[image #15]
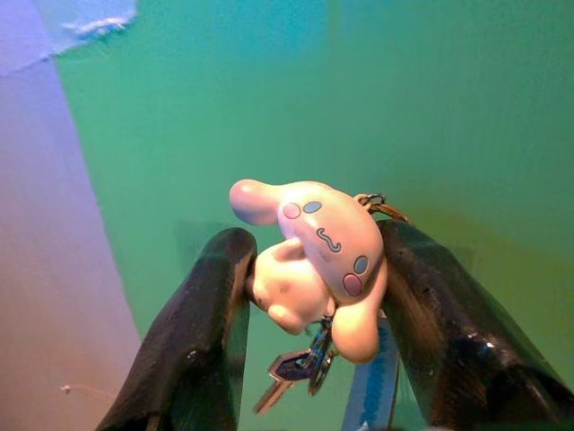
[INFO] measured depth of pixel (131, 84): 188 mm
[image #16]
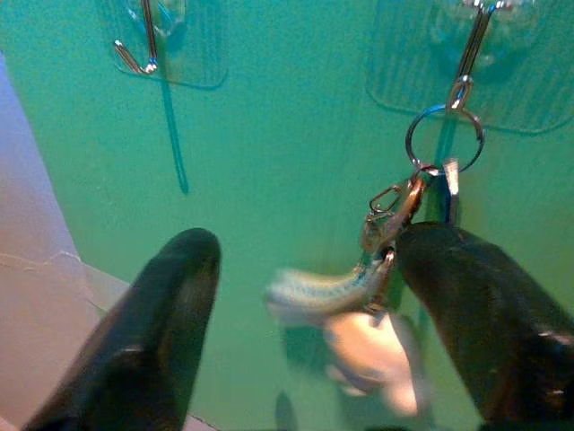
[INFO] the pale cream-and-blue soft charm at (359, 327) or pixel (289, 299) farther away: Pixel (289, 299)
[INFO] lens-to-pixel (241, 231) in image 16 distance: 154 mm
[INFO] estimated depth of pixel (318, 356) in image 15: 103 mm
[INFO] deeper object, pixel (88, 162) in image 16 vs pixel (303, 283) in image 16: Pixel (88, 162) in image 16
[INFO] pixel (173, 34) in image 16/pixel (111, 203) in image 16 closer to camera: Pixel (173, 34) in image 16
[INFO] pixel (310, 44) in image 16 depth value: 106 mm
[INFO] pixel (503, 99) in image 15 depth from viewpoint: 110 mm
